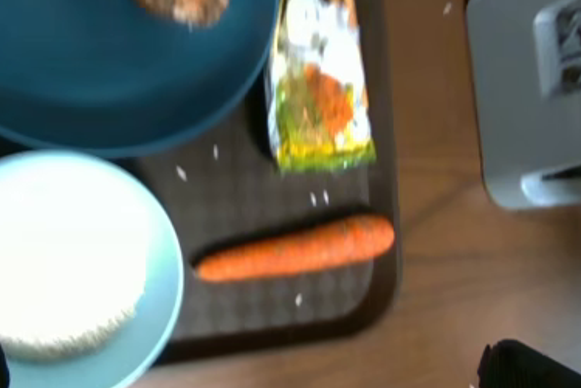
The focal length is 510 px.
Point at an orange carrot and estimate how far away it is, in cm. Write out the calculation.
Pixel: (343, 242)
Edge pixels: (290, 235), (300, 272)
Apparent size = √((300 - 290)² + (272 - 235)²) = 38 px
Actual size ≈ 2.3 cm
Distance from the camera = focal length · actual size / apparent size = 510 · 2.3 / 38 = 30.9 cm
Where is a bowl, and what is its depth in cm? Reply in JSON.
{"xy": [56, 387], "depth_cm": 24.4}
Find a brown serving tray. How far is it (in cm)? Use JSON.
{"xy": [236, 202], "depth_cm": 31.7}
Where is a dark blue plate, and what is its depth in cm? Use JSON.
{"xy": [16, 24], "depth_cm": 27.1}
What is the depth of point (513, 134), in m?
0.377
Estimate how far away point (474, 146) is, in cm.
40.0
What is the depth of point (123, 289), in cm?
27.7
